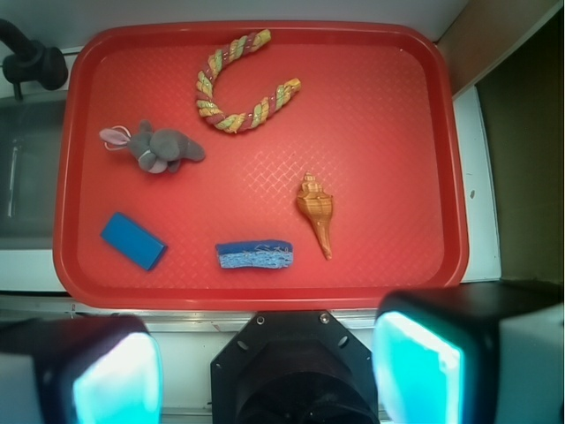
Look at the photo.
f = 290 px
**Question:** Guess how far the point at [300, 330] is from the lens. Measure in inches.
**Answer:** approximately 10 inches

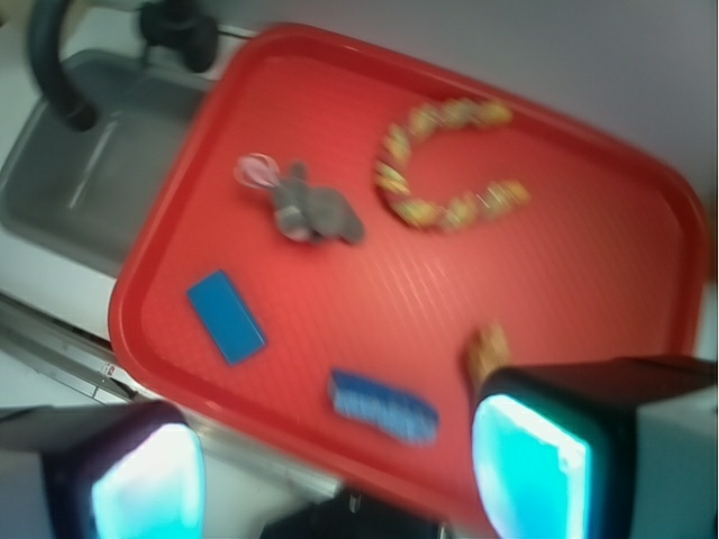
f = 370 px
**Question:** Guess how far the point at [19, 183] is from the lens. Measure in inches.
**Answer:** approximately 11 inches

